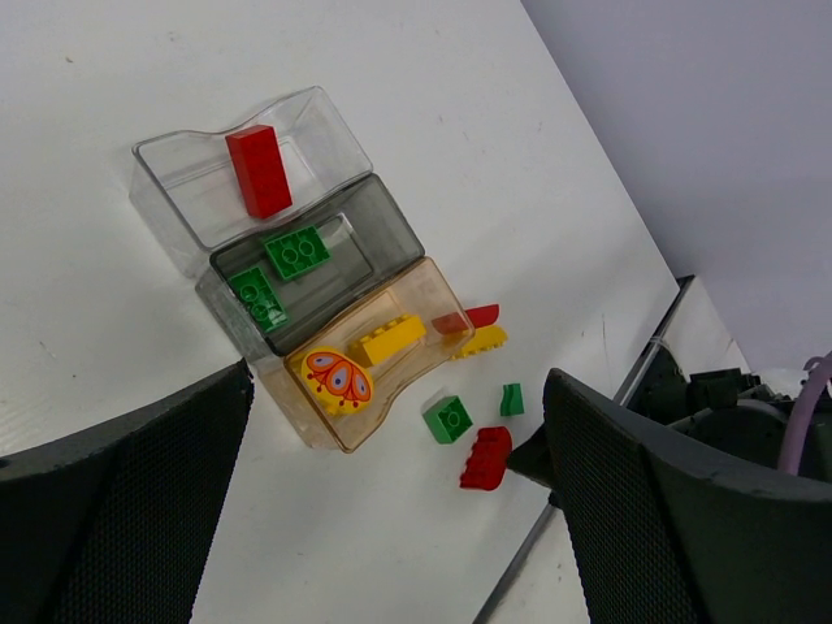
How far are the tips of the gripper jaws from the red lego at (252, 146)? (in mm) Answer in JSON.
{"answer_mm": 289}
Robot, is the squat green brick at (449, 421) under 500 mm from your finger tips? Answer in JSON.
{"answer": true}
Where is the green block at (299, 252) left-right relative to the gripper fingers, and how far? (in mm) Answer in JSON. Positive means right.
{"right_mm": -88}
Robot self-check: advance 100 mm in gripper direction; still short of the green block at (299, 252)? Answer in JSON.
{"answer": true}
